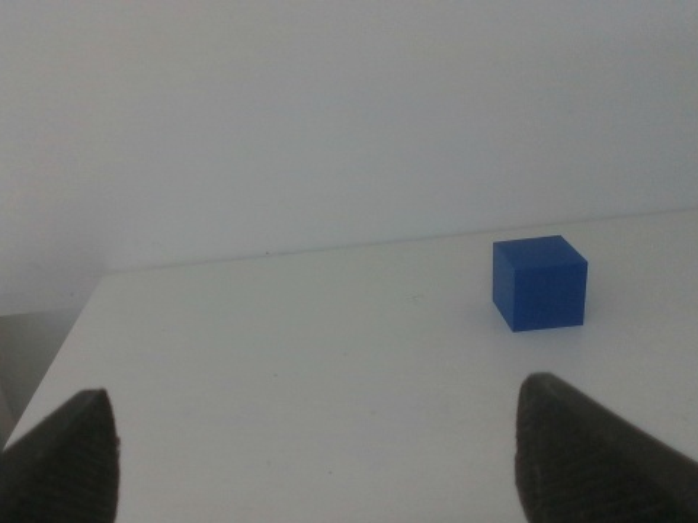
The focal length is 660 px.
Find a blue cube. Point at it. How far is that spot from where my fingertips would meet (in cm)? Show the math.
Where the fingertips would meet: pixel (322, 433), depth ≈ 11.9 cm
Blue cube: pixel (540, 284), depth ≈ 46.1 cm
Ahead = object depth - fingertip depth = 46.1 - 11.9 = 34.2 cm
Right of the fingertips ≈ 16.3 cm
Down from the fingertips ≈ -1.6 cm
Straight-line distance = sqrt(ahead^2 + right^2 + down^2) = sqrt(34.2^2 + 16.3^2 + (-1.6)^2) = 37.9 cm
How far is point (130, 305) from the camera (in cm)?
59.3
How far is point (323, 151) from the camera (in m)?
0.608
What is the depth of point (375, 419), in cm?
41.0
